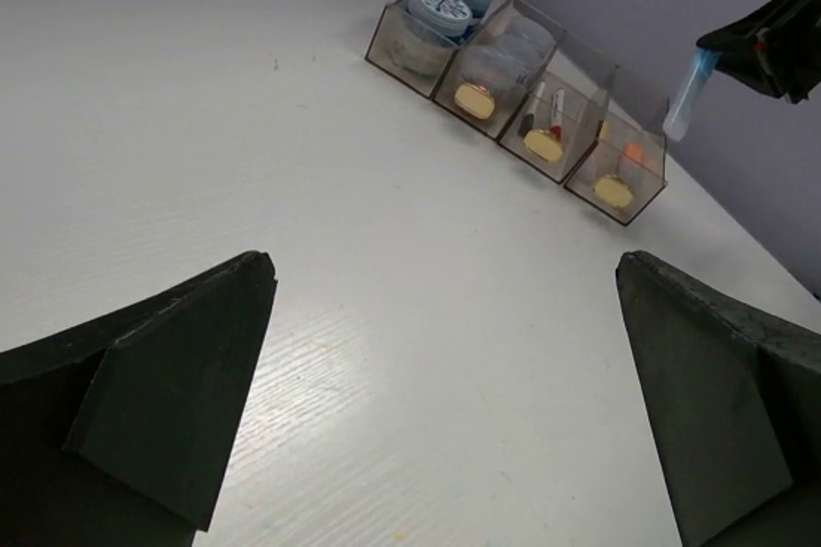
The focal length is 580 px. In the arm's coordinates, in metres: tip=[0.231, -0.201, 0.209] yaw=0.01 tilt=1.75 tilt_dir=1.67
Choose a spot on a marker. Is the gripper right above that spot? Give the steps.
Marker: pixel (527, 124)
Going straight down, the gripper lands at: (267, 540)
Gap right in the picture ≈ 0.144 m
Gap up in the picture ≈ 0.377 m
Picture right, in the arm's axes = (cos(yaw), sin(yaw)) = (cos(0.01), sin(0.01)) = (1.000, 0.010)
Picture up, in the arm's axes = (-sin(yaw), cos(yaw)) = (-0.010, 1.000)
Move = gap right × picture right + gap up × picture up = 0.144 × (1.000, 0.010) + 0.377 × (-0.010, 1.000) = (0.140, 0.378) m
Goal = tip + move = (0.231, -0.201) + (0.140, 0.378) = (0.371, 0.177) m
Length of the move = √(0.140² + 0.378²) = 0.403 m
Lined up (within 0.02 m)? 0.403 ≥ 0.02, so no
